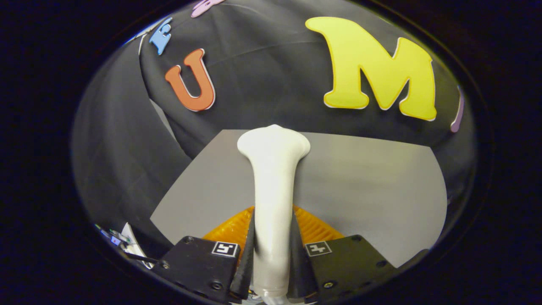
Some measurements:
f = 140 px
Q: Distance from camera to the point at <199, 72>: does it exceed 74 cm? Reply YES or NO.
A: NO
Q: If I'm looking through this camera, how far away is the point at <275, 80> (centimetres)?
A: 31.3 cm
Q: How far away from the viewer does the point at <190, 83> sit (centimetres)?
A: 37.6 cm
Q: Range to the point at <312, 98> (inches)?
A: 12.8 in
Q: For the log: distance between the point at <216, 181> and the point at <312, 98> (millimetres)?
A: 319 mm
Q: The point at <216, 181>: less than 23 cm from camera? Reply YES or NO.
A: YES
